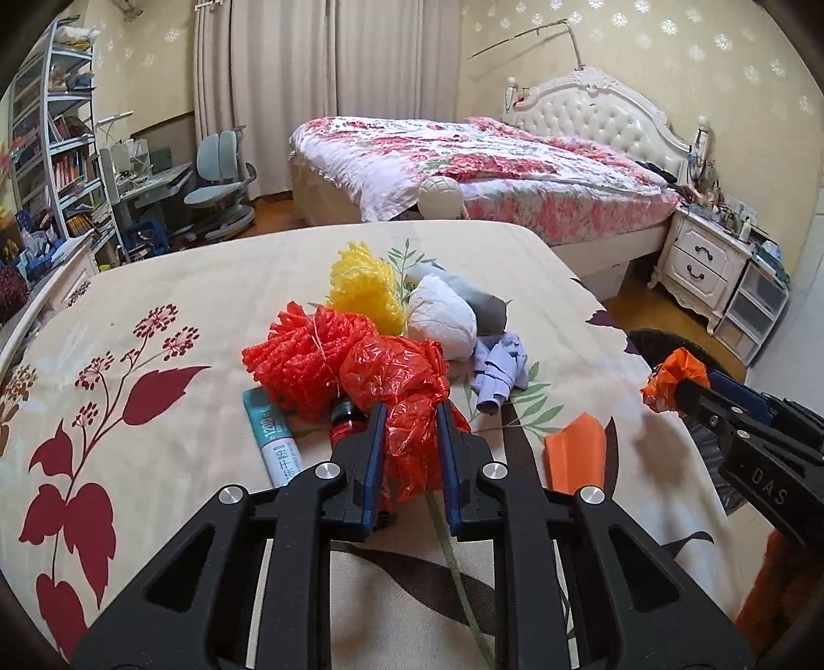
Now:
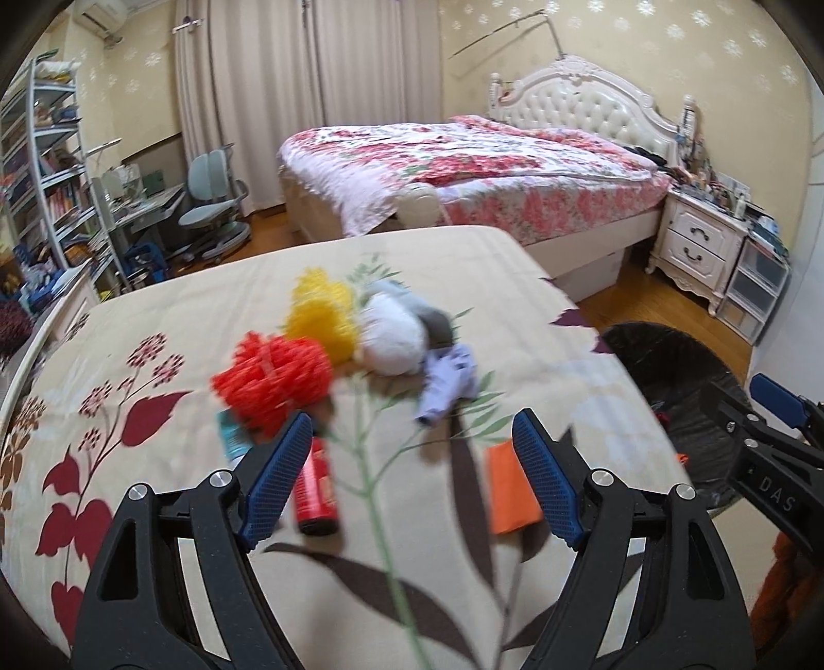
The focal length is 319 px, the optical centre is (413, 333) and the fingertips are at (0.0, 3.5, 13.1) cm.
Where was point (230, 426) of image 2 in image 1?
[260, 407]
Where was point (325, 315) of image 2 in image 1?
[374, 291]
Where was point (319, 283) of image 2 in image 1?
[364, 259]
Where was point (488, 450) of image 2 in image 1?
[542, 439]
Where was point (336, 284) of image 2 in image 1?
[380, 262]
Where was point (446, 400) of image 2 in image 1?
[507, 387]
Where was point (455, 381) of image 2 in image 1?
[513, 369]
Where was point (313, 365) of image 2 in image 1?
[369, 342]
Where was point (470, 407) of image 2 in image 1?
[521, 397]
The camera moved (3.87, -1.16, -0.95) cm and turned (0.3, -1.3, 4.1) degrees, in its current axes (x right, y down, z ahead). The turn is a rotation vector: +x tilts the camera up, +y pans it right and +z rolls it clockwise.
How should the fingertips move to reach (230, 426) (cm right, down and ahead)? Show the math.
In image 1: (260, 407)
Lens distortion: too large to triangulate
Depth by eye ~ 18.1 cm
Right of the camera ~ -12.2 cm
Down from the camera ~ 6.3 cm
Offset = (right, down, depth) - fingertips = (-12.2, 6.3, 18.1) - (0.0, 3.5, 13.1) = (-12.2, 2.8, 5.0) cm
Would closing now pinch that exact spot? no
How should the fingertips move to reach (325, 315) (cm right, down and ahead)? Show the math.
In image 1: (374, 291)
Lens distortion: small
Without the rotation = (374, 291) rotated by (-0.3, 1.3, -4.1) degrees = (379, 295)
Shift in x = 379 - 325 = 54 px
Pixels from centre = 379 - 413 = -34 px
Depth = (focal length * move right - pixels from centre * move ahead) / shift = (319 * 3.87 - (-34) * (-0.95)) / 54 = (1234.53 - 32.3) / 54 = 1202.23 / 54 = 22.3 cm
Right of the camera ~ -6.3 cm
Down from the camera ~ -1.3 cm
Offset = (right, down, depth) - fingertips = (-6.3, -1.3, 22.3) - (0.0, 3.5, 13.1) = (-6.3, -4.8, 9.2) cm
Would closing now pinch that exact spot? no
